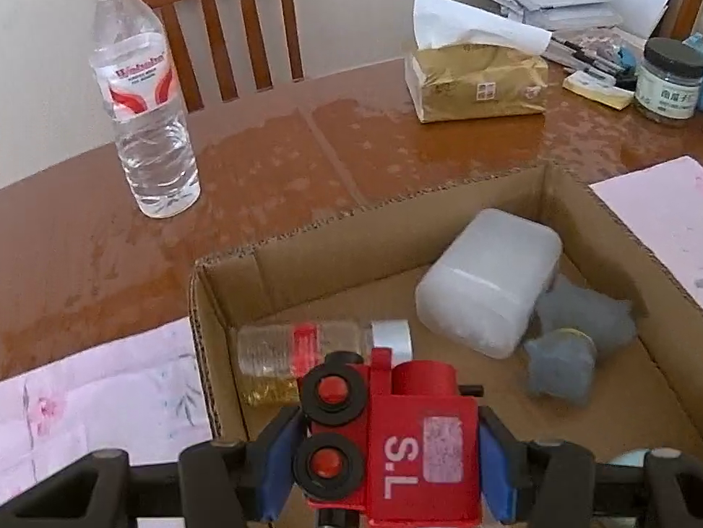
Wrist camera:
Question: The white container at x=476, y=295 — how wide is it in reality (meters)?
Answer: 0.061

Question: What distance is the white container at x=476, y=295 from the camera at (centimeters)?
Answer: 29.7

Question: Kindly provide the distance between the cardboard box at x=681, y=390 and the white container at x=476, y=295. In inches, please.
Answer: 5.4

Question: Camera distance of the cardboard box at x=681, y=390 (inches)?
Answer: 11.1

